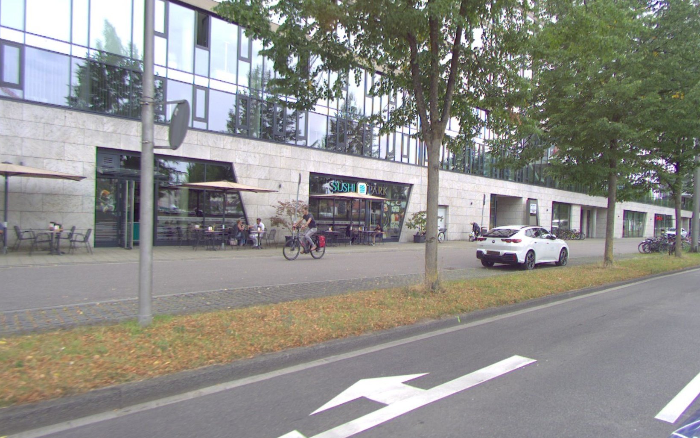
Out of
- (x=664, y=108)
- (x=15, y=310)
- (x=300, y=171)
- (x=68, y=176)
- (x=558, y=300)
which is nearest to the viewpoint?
(x=15, y=310)

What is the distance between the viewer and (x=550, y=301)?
28.2 ft

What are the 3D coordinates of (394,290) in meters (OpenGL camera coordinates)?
(0.88, -1.37, -8.45)

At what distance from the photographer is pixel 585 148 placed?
14530 millimetres

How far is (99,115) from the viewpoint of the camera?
16.0 meters

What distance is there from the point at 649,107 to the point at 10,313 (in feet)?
51.1

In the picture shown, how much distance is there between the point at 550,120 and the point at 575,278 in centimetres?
598

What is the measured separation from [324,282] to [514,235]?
25.4 ft

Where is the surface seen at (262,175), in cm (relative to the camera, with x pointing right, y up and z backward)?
(-425, 202, -2048)

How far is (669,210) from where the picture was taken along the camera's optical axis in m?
67.0

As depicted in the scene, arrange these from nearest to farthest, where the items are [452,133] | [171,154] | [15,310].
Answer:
[15,310], [452,133], [171,154]

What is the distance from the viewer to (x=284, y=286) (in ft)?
31.4

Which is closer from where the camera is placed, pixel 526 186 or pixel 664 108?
pixel 664 108

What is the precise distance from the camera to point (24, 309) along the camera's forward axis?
687 cm

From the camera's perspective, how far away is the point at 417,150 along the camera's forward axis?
27.9 metres

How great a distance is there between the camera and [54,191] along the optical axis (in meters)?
15.1

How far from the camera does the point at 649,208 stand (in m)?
60.4

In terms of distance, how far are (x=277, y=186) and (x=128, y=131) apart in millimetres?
6977

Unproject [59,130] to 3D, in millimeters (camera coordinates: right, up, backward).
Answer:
(-10434, 3034, -15154)

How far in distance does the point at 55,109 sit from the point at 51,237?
14.4ft

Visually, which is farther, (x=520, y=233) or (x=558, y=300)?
(x=520, y=233)

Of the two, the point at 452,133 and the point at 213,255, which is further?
the point at 213,255

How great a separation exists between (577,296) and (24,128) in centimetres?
1762
